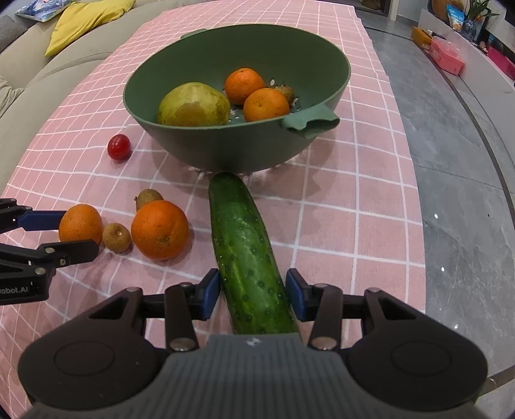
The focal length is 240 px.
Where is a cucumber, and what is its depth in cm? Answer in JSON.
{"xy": [253, 285], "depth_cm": 12.0}
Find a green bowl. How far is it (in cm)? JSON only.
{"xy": [294, 57], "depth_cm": 22.2}
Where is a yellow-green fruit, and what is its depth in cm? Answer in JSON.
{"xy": [192, 103], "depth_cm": 18.1}
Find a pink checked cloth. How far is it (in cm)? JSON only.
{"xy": [340, 210], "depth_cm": 18.8}
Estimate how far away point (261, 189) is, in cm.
20.2
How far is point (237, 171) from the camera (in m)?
0.183
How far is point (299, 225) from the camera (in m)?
0.185
